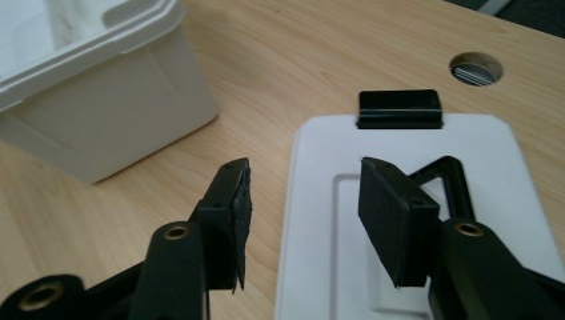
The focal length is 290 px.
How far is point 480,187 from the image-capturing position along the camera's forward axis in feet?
0.68

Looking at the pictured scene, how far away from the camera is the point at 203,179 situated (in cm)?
27.7

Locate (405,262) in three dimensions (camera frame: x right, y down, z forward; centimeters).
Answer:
(3.1, 2.6, 7.3)

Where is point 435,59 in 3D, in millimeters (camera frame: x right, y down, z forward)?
(162, -107, 306)

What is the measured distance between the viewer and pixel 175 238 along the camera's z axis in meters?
0.07

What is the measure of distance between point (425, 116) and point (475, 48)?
0.14 metres

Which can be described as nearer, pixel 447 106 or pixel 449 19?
pixel 447 106

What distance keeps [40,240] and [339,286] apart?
27.8 cm

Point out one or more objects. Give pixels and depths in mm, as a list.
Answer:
- lid (480,166): 214 mm

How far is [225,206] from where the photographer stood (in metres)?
0.07

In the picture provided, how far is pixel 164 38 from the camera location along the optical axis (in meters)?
0.21

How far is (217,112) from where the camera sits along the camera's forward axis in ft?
1.04

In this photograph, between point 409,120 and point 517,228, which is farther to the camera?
point 409,120

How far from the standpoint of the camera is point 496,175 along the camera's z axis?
0.21 metres

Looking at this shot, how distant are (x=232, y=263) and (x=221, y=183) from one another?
2.3cm

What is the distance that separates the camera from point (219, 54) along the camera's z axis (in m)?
0.37

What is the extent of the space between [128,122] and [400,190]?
24.5 centimetres

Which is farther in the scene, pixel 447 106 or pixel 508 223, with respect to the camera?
pixel 447 106
